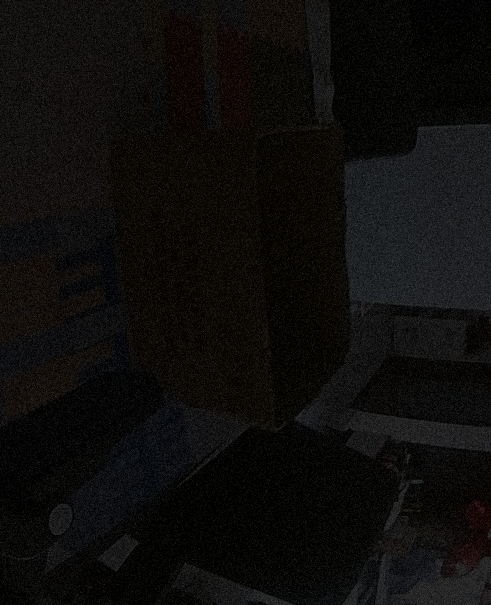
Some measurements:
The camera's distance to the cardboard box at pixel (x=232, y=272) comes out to 0.33 metres.
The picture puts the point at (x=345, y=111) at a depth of 0.81 metres.
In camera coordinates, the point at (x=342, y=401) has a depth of 2.96 metres.
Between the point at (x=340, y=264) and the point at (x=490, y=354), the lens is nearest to the point at (x=340, y=264).
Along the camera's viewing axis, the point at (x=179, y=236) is 0.35 metres out.
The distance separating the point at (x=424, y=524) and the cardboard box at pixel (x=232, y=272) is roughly 2.76 metres.
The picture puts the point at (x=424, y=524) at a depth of 2.47 metres.
